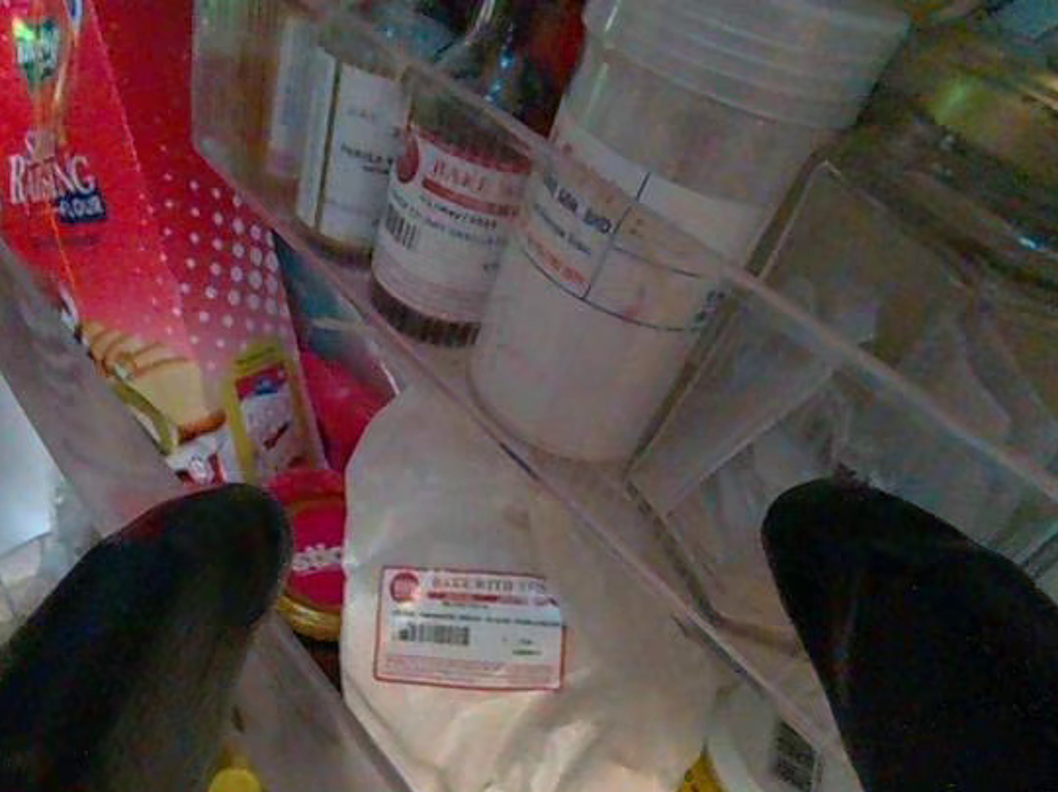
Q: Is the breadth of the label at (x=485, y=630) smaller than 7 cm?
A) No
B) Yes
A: B
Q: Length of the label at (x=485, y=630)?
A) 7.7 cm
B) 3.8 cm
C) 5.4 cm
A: C
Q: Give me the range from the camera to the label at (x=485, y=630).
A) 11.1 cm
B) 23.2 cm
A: B
